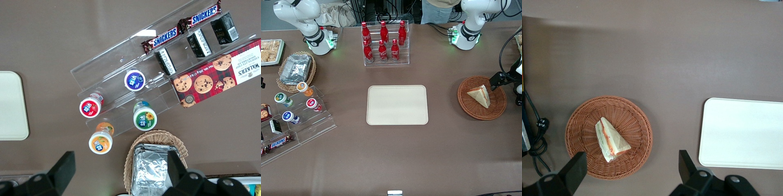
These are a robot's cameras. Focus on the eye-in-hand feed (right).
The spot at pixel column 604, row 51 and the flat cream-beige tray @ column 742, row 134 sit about 600 millimeters from each other.
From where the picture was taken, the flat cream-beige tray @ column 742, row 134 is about 607 millimeters away.
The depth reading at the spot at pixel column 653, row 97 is 581 millimeters.
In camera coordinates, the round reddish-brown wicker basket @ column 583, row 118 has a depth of 553 millimeters.
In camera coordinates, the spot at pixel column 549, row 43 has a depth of 548 millimeters.
